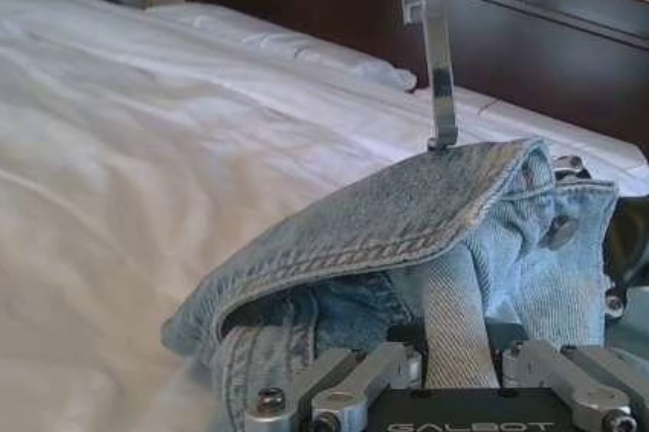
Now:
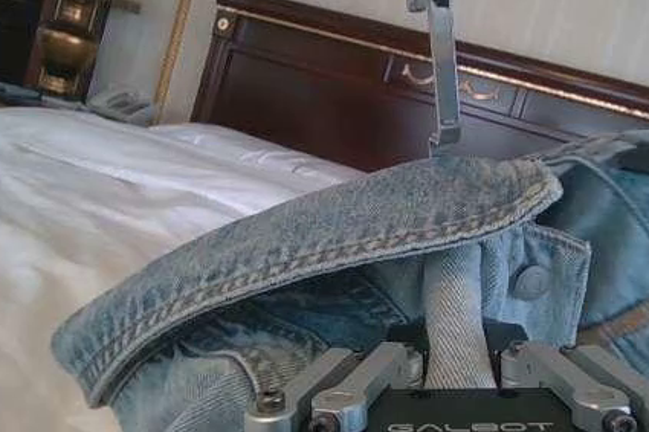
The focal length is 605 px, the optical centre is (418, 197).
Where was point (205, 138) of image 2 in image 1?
[205, 19]
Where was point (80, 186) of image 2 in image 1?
[103, 77]
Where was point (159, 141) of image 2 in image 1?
[163, 26]
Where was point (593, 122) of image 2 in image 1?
[594, 5]
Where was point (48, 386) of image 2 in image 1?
[138, 263]
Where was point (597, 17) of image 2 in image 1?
out of view
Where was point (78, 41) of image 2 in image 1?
out of view
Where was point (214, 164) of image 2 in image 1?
[224, 50]
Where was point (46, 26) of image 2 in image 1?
out of view
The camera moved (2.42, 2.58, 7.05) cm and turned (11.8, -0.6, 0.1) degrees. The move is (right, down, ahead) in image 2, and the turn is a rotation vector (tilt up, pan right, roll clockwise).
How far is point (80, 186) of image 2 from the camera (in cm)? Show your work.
Match in image 1: (103, 77)
Lens distortion: small
Without the rotation = (103, 77) rotated by (-11.8, 0.6, -0.1) degrees = (117, 204)
Parallax in x = 117 - 80 = 37 px
Pixels from centre = 117 - 418 = -301 px
Depth = (focal length * move right - pixels from centre * move ahead) / parallax = (605 * 2.42 - (-301) * 7.05) / 37 = (1464.1 - (-2122.05)) / 37 = 3586.15 / 37 = 96.9 cm
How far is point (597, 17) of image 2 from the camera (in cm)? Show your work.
Match in image 1: out of view, so can't triangulate
Estimated depth ≈ 192.4 cm
